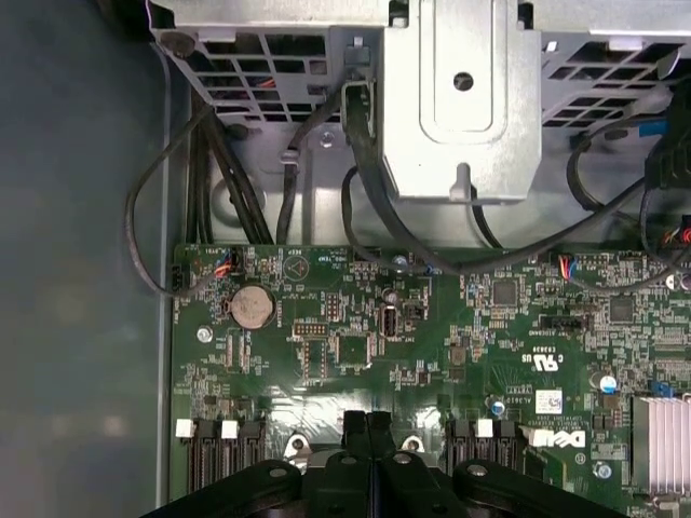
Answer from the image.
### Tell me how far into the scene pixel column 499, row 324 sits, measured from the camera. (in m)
0.209

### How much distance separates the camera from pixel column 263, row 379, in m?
0.208

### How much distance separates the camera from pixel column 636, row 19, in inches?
5.2

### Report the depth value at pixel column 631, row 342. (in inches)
8.2

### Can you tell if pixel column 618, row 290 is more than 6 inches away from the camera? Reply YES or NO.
YES

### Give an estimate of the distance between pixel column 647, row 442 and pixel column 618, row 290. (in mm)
72

